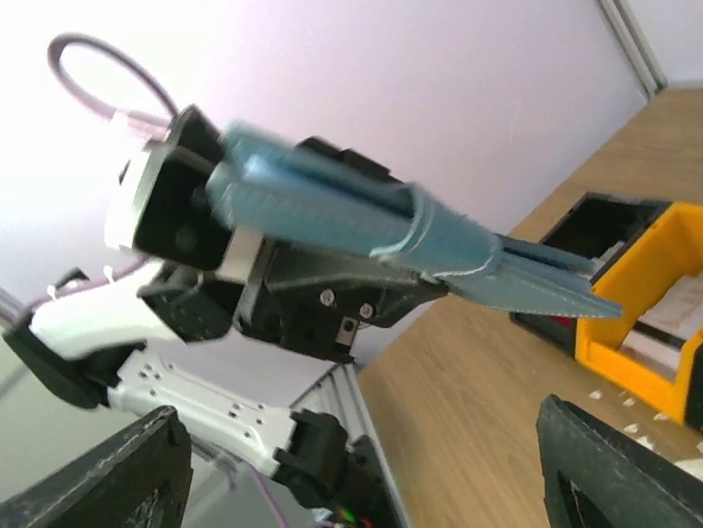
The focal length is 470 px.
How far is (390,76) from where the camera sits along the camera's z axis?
71.8cm

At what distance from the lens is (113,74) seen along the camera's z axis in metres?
0.653

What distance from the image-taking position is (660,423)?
0.395 m

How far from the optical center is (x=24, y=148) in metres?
0.665

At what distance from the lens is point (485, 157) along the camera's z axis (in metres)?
0.785

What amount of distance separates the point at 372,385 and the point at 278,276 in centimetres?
58.8

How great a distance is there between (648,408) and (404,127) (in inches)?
20.42

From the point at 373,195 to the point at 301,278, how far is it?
8.8 centimetres

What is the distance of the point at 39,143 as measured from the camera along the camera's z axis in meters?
0.666

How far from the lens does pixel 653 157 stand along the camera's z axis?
25.57 inches

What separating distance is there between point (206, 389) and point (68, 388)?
136 millimetres

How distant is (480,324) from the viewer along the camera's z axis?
0.664 m

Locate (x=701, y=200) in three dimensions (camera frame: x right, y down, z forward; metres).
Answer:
(0.414, -0.075, 0.534)

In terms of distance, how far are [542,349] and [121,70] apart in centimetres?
67.2

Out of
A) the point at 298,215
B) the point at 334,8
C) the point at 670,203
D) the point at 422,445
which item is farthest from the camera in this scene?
the point at 334,8

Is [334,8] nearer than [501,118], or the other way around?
[334,8]

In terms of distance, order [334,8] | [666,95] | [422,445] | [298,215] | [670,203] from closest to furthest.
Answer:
1. [298,215]
2. [670,203]
3. [422,445]
4. [334,8]
5. [666,95]

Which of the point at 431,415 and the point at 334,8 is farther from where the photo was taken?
the point at 334,8

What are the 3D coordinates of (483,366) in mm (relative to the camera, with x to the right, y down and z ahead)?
(173, 134, 600)

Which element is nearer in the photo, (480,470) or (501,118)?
(480,470)

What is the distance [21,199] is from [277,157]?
29.64 inches

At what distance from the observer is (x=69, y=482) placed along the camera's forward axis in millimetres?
64

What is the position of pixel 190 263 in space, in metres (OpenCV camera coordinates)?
(-0.066, 0.000, 0.192)
